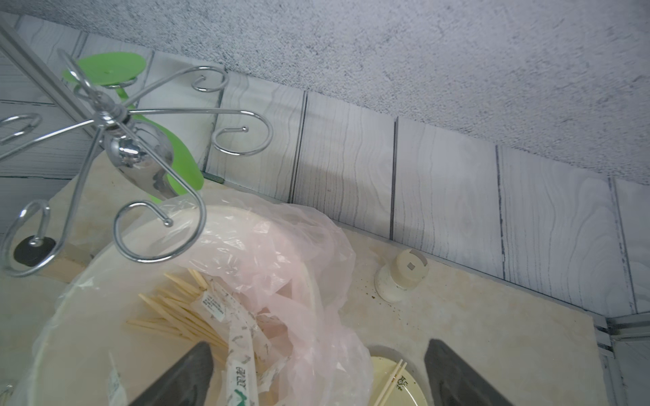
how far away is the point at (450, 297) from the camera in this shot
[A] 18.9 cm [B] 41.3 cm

[B]

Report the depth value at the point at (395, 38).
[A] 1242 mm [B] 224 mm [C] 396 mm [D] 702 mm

[B]

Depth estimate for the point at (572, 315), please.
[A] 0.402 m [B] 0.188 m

[A]

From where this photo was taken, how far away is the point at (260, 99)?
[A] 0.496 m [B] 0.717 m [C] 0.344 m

[C]

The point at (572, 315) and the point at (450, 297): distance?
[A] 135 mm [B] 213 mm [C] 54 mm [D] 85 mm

[B]

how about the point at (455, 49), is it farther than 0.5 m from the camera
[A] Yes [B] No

[B]

